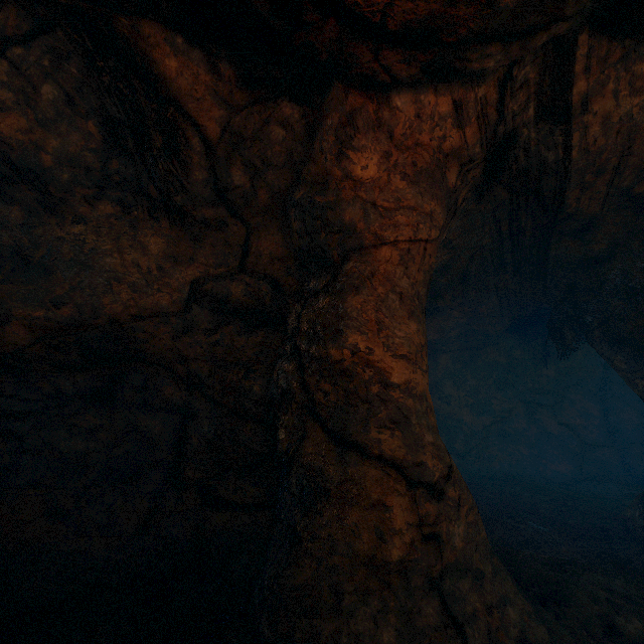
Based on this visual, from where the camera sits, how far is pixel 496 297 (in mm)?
8219

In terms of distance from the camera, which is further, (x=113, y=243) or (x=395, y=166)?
(x=113, y=243)

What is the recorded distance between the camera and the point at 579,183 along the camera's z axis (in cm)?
385

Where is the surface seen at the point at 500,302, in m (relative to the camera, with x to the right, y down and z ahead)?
(4.73, -0.52, 8.52)

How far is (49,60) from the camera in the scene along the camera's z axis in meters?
3.09

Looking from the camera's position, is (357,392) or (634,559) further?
(634,559)

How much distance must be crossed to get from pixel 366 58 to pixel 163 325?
11.3 ft

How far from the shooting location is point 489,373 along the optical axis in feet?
37.5

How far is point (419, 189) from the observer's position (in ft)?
11.0

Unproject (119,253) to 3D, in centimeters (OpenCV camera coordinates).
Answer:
(-230, -78, 366)

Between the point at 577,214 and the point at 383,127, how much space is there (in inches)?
132

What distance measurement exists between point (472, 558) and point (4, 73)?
20.2 ft

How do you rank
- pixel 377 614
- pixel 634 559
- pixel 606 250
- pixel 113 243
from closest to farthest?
1. pixel 377 614
2. pixel 113 243
3. pixel 634 559
4. pixel 606 250

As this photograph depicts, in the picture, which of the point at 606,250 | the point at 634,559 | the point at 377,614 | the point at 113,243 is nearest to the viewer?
the point at 377,614

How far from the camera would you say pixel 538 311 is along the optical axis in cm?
966

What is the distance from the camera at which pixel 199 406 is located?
400 cm

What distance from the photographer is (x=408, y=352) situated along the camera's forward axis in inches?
121

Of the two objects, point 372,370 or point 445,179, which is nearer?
point 372,370

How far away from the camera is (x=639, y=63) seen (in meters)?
3.05

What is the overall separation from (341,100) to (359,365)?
2.56 meters

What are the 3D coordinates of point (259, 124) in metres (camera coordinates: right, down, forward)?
(-0.69, -2.16, 3.52)

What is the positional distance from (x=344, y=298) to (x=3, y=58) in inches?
155

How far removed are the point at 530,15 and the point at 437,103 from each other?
2.94ft
